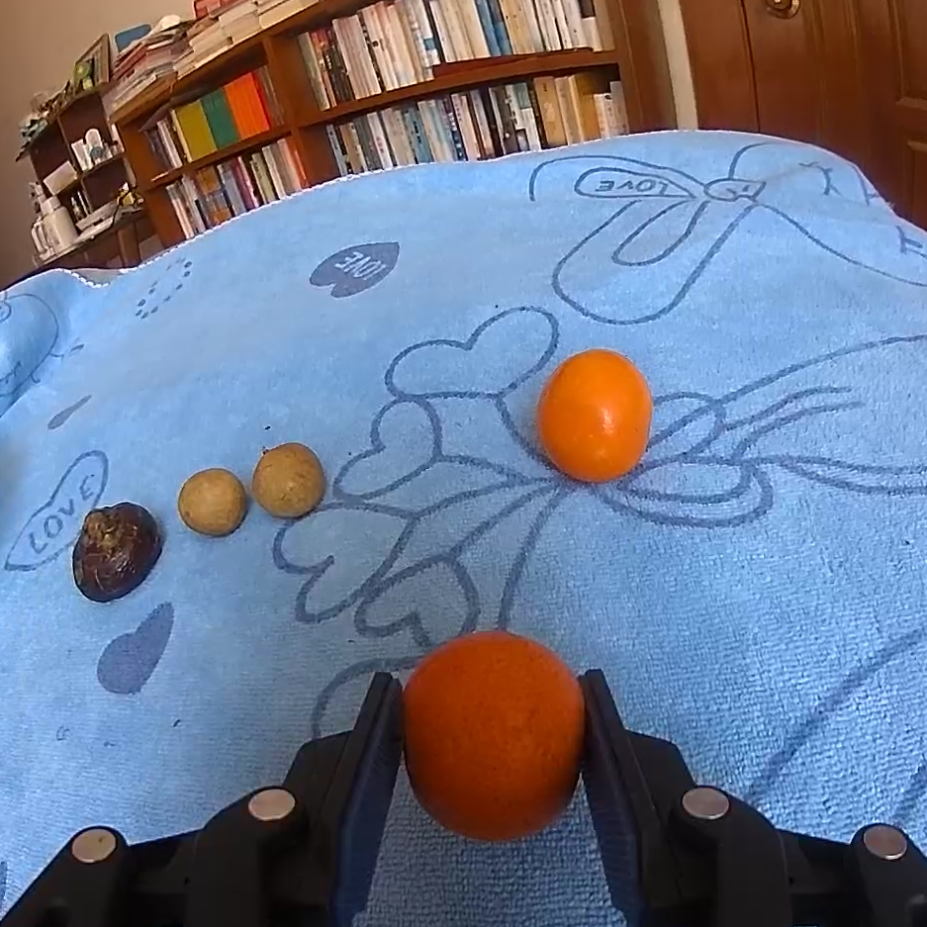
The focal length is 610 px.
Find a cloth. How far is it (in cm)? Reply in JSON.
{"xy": [880, 574], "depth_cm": 14.1}
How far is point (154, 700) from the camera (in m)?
0.166
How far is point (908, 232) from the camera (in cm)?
25.8
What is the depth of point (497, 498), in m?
0.192
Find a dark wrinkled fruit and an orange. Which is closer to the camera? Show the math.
Dark wrinkled fruit: pixel (117, 547), depth ≈ 19.4 cm
Orange: pixel (491, 708), depth ≈ 9.8 cm
Compare the depths: 9.8 < 19.4
Answer: orange
